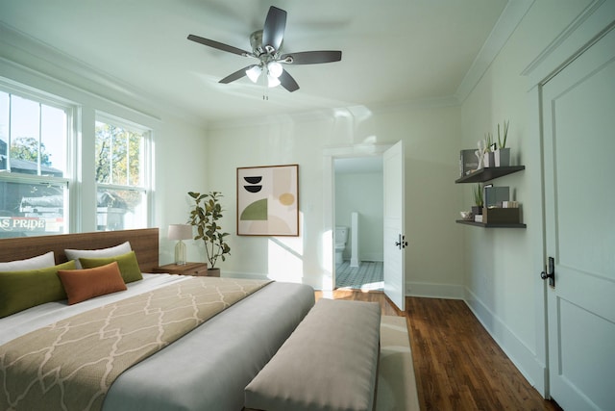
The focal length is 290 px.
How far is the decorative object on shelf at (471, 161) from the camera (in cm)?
288.9
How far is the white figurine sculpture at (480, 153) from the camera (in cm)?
261.8
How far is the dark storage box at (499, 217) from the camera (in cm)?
227.7
